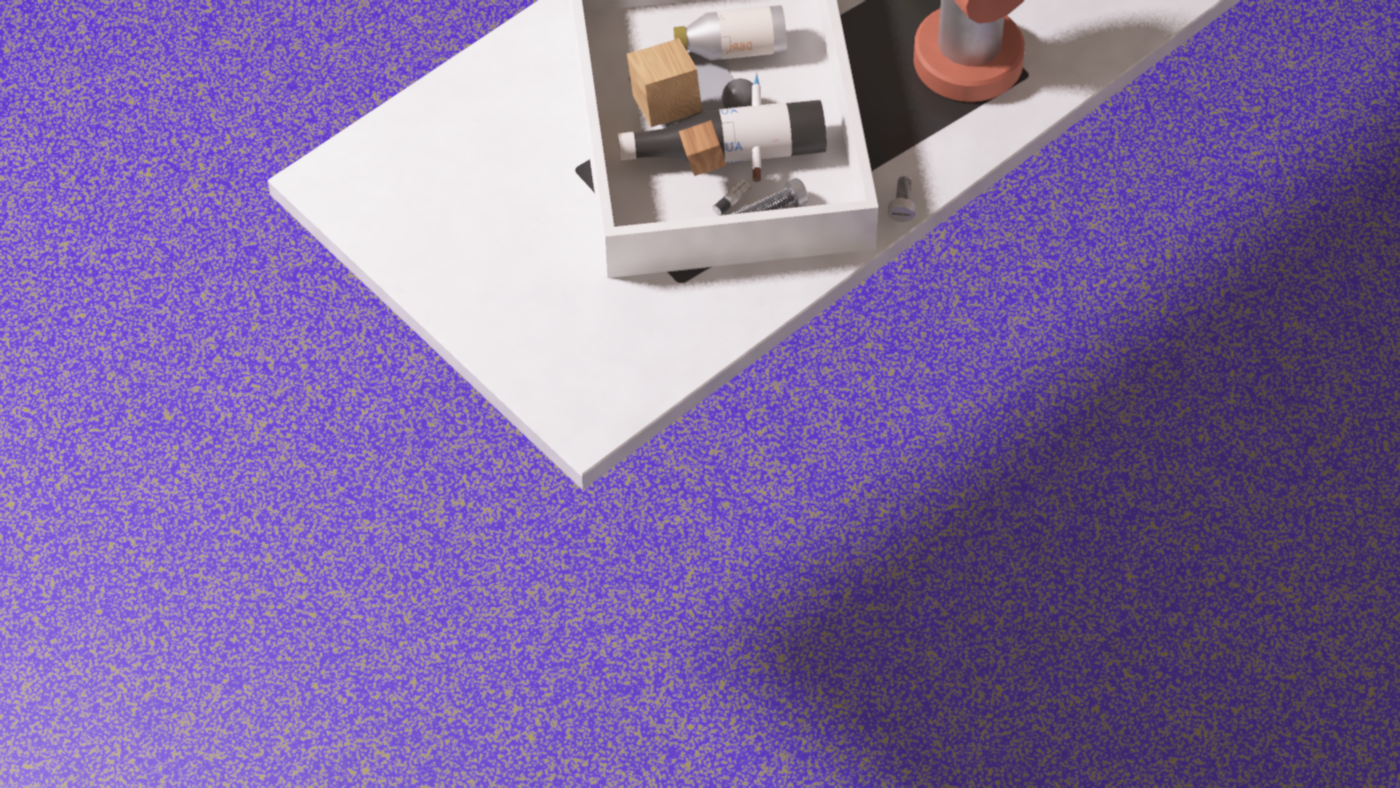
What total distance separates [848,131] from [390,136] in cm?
52.3

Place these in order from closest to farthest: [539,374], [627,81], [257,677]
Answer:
[539,374] < [627,81] < [257,677]

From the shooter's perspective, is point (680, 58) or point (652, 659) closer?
point (680, 58)

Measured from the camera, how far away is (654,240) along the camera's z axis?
11.723 ft

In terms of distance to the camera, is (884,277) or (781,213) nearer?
(781,213)

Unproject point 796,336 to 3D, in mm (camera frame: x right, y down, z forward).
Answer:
(136, -81, 4617)

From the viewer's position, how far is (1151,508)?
444.6 centimetres

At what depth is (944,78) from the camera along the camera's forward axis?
3.735m

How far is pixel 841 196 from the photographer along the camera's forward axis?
3676 millimetres

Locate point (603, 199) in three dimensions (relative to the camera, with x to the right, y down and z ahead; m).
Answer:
(-0.106, -0.213, 3.585)

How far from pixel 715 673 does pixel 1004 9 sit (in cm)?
107.6

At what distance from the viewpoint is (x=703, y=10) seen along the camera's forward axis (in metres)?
3.837

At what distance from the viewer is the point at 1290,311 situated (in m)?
4.634

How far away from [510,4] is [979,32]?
1431 mm

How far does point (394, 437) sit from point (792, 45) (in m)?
1.007

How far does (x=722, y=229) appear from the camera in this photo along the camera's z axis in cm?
357.2

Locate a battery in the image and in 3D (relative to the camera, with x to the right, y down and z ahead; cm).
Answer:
(731, 197), at (3.5, -21.9, 366.0)

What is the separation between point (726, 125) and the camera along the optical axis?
3.661 meters
